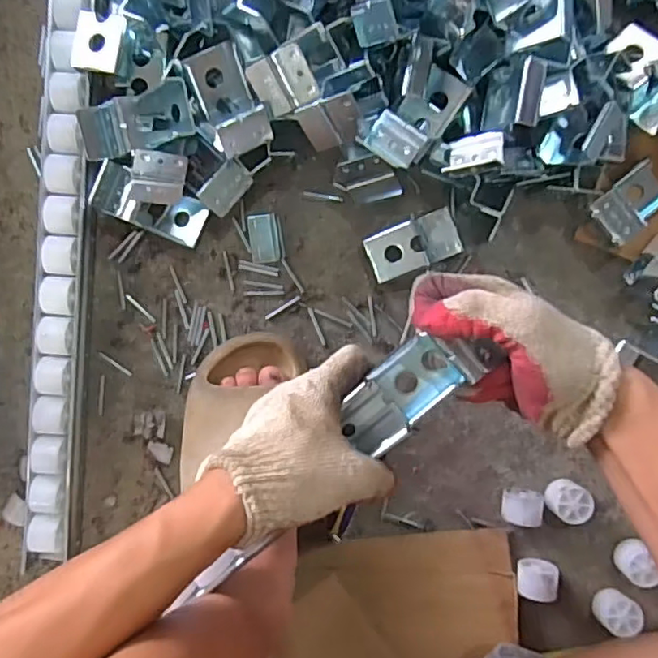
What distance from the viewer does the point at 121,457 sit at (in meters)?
0.556

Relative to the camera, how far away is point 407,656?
0.552 metres

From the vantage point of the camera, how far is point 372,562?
1.830 ft

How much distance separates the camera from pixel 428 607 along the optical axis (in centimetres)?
56.1

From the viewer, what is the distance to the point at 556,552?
22.60 inches

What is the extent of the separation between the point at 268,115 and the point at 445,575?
445mm

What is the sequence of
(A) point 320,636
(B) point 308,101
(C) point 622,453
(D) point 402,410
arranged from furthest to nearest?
(A) point 320,636 > (B) point 308,101 > (D) point 402,410 > (C) point 622,453

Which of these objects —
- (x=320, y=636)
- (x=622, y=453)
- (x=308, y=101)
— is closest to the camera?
(x=622, y=453)

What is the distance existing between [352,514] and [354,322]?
0.585 feet

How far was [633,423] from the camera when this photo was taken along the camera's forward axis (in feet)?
1.147

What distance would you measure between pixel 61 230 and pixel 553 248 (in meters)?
0.452

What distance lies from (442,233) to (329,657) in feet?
1.308

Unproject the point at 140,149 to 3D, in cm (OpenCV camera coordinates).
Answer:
(-15.8, -15.0, 48.0)

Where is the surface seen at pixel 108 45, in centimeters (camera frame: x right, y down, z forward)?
(-18.4, -23.6, 47.4)

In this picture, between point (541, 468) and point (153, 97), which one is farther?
point (541, 468)

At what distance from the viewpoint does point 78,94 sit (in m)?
0.495

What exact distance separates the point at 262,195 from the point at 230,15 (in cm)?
15.3

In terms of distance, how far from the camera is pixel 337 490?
340mm

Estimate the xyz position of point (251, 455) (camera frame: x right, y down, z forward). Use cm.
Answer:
(-4.4, 7.1, 32.9)

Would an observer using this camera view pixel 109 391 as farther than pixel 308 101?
Yes

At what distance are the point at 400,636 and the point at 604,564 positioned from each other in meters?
0.204

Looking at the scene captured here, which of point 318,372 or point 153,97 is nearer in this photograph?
point 318,372

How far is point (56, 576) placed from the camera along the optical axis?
291mm
